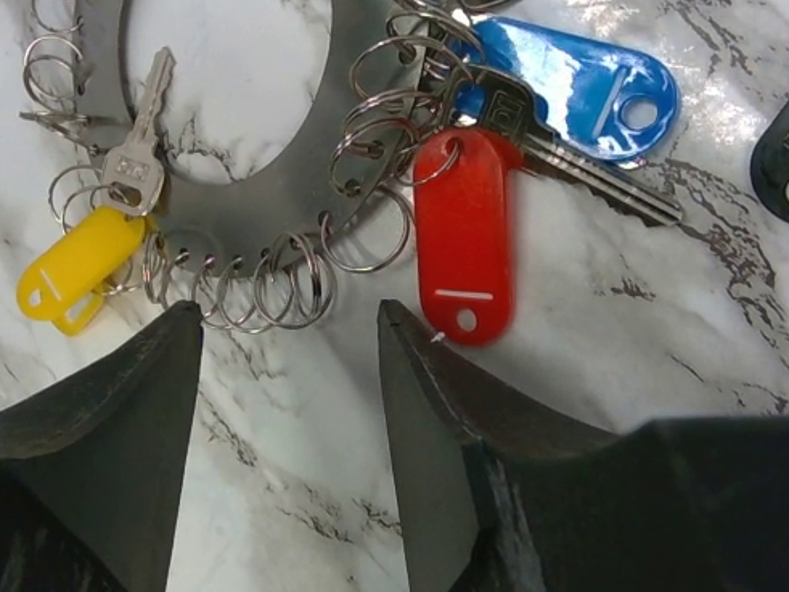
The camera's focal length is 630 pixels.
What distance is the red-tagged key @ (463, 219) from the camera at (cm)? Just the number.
14
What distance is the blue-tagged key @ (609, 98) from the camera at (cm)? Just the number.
12
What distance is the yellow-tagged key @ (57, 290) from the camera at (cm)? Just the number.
20
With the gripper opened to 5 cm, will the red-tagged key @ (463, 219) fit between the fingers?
yes
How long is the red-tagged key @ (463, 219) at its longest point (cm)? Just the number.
5
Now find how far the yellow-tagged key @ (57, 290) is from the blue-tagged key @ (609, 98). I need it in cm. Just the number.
16
